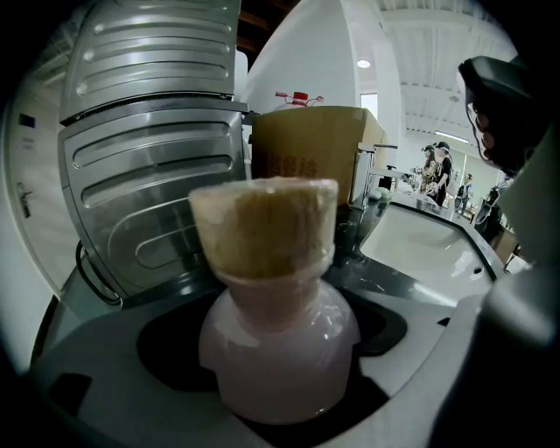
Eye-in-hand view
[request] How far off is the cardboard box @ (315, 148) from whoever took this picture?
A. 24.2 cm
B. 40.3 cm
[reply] B
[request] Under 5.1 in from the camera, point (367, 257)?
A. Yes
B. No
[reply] B
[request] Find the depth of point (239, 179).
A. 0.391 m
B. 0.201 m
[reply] A
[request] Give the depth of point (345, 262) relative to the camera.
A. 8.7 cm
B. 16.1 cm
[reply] B
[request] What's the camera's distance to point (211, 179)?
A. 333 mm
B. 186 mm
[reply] A
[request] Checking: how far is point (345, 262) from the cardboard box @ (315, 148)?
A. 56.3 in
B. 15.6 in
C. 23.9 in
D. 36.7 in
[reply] B
